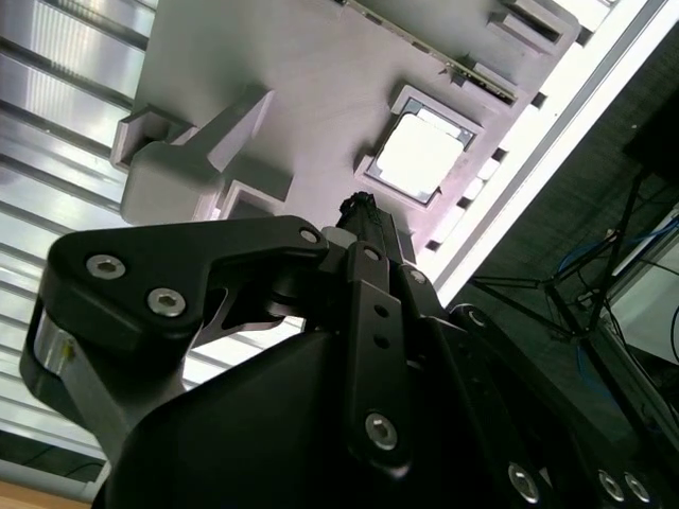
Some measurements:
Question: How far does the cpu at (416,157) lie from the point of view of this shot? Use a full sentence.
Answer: The camera is separated from the cpu at (416,157) by 25.9 cm.

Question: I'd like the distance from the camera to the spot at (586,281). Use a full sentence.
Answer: The spot at (586,281) lies at roughly 125.9 cm from the camera.

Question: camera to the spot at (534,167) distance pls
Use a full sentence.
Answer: Judging by eye, the spot at (534,167) is 28.3 cm from the camera.

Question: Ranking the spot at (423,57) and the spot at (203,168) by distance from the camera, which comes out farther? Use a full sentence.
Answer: Between the spot at (203,168) and the spot at (423,57), the one that lies farther from the camera is the spot at (423,57).

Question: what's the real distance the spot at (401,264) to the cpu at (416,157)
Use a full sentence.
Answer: Taking depth into account, the spot at (401,264) and the cpu at (416,157) are 13.8 cm apart.

